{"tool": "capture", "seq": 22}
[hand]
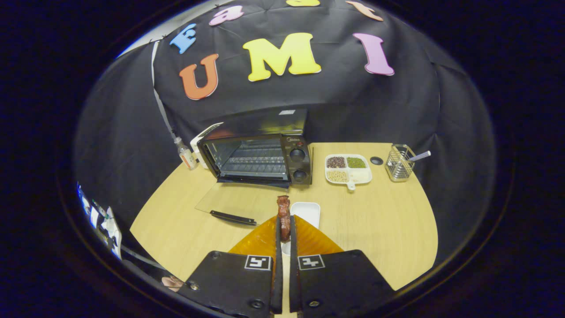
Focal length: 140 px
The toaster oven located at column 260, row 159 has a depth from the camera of 505 millimetres.
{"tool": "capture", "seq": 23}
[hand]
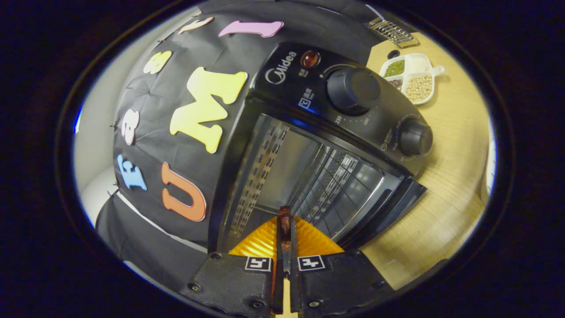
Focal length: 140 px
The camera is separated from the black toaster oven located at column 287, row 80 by 71 millimetres.
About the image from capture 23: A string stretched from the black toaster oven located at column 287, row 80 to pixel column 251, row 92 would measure 24 millimetres.
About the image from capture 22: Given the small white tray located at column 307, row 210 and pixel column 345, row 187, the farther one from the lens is pixel column 345, row 187.
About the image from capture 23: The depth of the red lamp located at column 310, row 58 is 64 millimetres.
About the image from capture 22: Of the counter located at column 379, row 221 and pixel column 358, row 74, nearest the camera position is the counter located at column 379, row 221.
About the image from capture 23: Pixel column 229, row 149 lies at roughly 91 millimetres from the camera.
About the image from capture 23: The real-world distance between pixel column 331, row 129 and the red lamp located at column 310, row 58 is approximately 57 millimetres.
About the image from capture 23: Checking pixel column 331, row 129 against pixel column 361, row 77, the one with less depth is pixel column 361, row 77.
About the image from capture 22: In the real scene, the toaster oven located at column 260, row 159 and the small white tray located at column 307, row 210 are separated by 275 millimetres, point to point.
